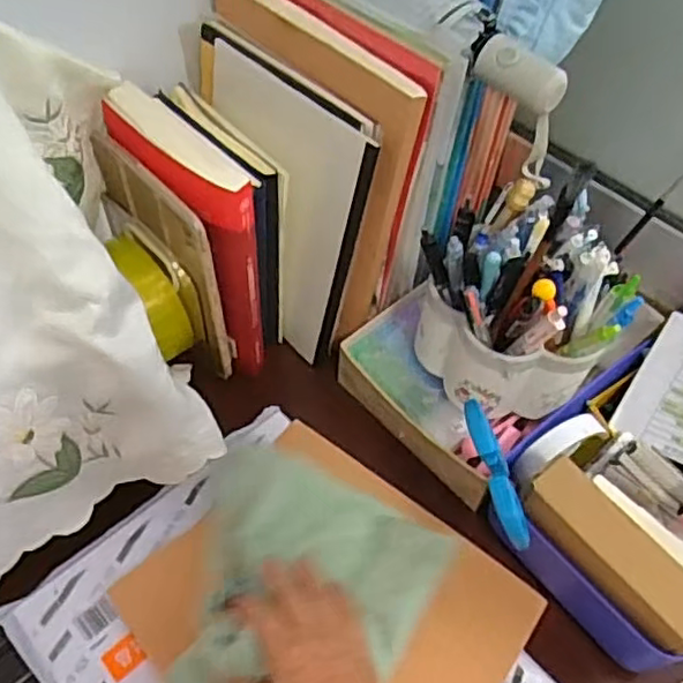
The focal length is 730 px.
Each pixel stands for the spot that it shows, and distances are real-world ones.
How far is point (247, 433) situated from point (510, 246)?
10.93 inches

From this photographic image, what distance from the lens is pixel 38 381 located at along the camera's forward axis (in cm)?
51.3

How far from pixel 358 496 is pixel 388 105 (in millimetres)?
285

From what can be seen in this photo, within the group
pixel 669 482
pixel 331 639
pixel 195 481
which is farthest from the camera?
pixel 195 481

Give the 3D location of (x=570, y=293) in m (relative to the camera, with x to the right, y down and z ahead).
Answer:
(0.169, -0.035, 0.538)

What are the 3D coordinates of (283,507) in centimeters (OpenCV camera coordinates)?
(-4.4, 12.5, 55.0)

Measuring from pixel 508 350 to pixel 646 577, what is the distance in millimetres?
181

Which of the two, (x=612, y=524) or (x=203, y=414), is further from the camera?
(x=203, y=414)

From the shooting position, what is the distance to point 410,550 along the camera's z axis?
0.539 metres

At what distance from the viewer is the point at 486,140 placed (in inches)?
26.35

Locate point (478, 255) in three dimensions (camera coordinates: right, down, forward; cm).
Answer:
(9.8, -6.2, 52.3)

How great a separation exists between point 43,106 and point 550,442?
443mm

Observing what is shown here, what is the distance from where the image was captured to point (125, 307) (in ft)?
1.729

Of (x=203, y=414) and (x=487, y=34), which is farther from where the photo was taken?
(x=203, y=414)

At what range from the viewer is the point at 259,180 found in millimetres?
535

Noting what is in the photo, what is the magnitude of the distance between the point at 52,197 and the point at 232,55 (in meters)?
0.197

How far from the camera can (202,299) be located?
59.9 cm

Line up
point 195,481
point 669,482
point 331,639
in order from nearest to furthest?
point 331,639 → point 669,482 → point 195,481

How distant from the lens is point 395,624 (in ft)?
1.666

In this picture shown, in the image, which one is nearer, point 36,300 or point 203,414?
point 36,300

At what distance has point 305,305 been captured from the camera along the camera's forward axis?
0.671 metres

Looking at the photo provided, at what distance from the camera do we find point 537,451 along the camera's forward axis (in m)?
0.564

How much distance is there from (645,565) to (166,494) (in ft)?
1.194
